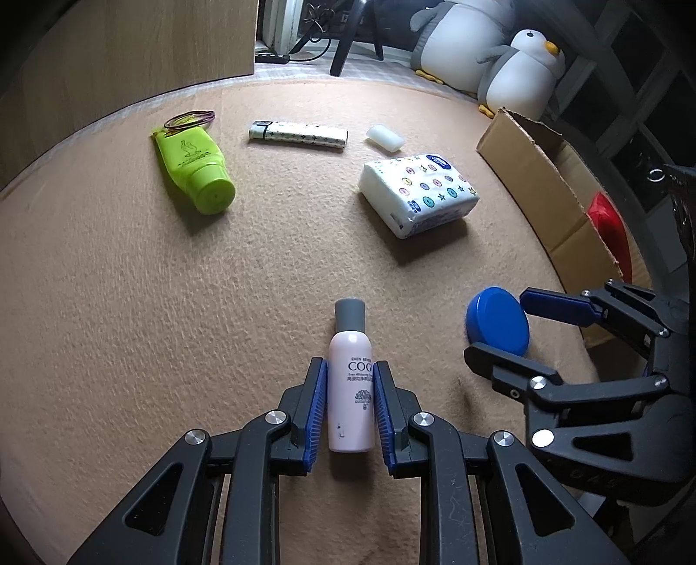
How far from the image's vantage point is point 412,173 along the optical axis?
15.9cm

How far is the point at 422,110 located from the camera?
27.1 centimetres

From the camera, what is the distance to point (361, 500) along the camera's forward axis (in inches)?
4.07

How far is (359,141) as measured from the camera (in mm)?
208

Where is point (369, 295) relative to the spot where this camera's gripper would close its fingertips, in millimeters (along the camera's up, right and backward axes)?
(35, 11, -19)

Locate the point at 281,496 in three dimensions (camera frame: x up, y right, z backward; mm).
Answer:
(-94, -32, -97)

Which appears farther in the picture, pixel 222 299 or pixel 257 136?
pixel 257 136

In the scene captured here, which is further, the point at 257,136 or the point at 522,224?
the point at 522,224

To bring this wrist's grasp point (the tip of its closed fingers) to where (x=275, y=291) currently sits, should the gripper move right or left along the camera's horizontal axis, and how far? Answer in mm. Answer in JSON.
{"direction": "left", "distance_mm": 39}

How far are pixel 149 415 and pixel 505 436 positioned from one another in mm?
154

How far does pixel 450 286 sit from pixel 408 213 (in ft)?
0.18

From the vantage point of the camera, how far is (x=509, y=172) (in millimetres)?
222

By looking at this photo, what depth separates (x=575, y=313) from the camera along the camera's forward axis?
12.1cm

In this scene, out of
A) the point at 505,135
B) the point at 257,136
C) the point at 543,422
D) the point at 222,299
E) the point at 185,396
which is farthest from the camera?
the point at 505,135

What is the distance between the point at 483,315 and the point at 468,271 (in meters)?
0.04

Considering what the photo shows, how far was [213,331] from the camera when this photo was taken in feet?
0.40

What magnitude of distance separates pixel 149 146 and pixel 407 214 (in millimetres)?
236

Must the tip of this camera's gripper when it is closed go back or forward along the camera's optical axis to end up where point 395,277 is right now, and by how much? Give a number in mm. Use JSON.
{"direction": "forward", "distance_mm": 27}

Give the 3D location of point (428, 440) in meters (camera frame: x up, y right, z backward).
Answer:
(-0.043, 0.024, -0.071)

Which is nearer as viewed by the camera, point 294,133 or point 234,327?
point 234,327

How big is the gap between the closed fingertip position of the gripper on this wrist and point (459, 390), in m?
0.07

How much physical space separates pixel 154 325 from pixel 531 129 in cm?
42.1

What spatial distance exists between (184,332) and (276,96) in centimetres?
25.9

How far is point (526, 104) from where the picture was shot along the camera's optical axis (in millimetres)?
275

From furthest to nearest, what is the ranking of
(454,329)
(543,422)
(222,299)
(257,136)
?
(257,136) > (454,329) > (222,299) > (543,422)

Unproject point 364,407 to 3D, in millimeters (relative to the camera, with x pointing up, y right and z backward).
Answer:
(-47, 6, -106)

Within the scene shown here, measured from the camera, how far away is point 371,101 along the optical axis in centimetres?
25.2
